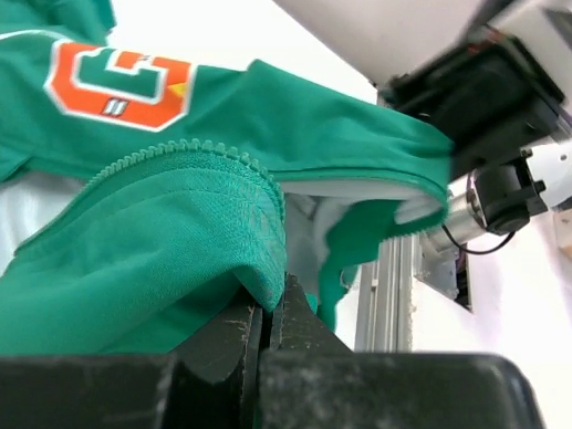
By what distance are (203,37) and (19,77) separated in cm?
26.7

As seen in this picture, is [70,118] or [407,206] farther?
[70,118]

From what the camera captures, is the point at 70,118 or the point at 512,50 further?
the point at 70,118

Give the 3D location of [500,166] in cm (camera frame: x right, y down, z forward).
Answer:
(25.9, -5.8, 51.7)

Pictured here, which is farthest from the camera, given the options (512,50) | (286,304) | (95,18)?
(95,18)

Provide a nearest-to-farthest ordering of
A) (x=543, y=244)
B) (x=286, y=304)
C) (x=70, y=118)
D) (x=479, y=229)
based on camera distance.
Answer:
1. (x=286, y=304)
2. (x=70, y=118)
3. (x=479, y=229)
4. (x=543, y=244)

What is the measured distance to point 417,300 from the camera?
548mm

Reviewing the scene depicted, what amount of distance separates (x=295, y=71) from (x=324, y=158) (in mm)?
422

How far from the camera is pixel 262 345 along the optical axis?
90 mm

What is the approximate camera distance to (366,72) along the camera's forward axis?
78.5 centimetres

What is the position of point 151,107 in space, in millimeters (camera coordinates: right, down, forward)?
(-83, -66, 271)

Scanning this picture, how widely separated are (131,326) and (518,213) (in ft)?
1.67

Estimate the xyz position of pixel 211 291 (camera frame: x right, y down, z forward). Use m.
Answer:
(-0.021, 0.022, 0.122)

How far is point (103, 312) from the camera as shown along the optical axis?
118 mm

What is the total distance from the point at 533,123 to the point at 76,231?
22.4 centimetres

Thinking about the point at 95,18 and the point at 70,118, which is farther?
the point at 95,18

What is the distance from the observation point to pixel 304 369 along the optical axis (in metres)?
0.03

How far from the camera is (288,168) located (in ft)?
0.73

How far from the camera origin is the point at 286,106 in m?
0.24

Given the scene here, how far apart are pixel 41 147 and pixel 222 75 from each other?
0.14 m

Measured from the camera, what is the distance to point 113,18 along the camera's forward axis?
0.44 metres

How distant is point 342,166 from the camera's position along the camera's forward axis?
214 mm
